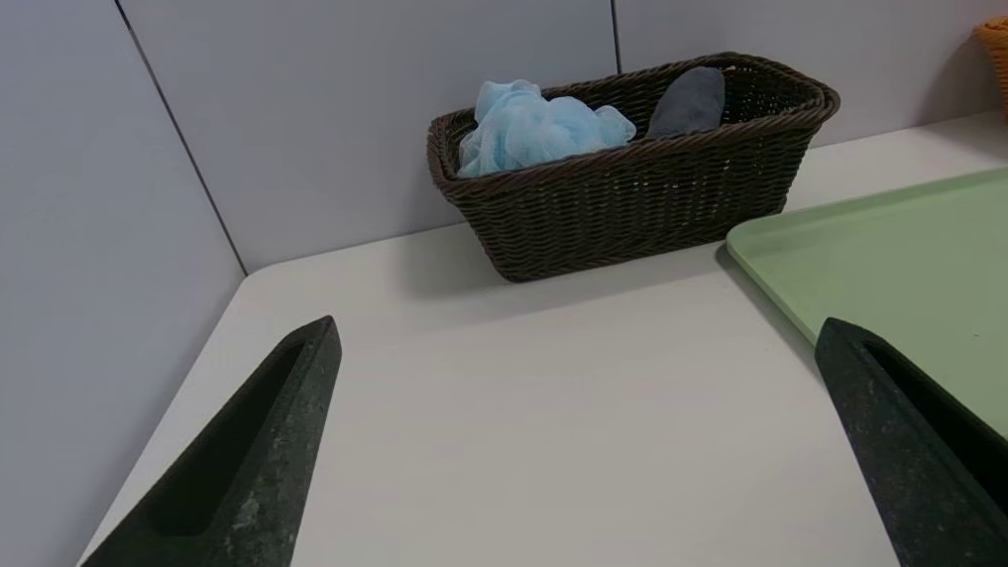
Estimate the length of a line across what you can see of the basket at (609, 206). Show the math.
Physical size ≈ 25.8 cm
Edge pixels: (452, 204), (820, 125)
Size in the image = √((820 - 452)² + (204 - 125)²) = 376 px
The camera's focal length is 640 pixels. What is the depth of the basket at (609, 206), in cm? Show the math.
Depth = focal length × physical size / size in the image = 640 × 25.8 / 376 = 43.9 cm
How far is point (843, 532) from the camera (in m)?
0.27
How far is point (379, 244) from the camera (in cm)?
64.0
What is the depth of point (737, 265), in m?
0.47
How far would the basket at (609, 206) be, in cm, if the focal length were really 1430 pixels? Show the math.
Depth = focal length × physical size / size in the image = 1430 × 25.8 / 376 = 98.1 cm
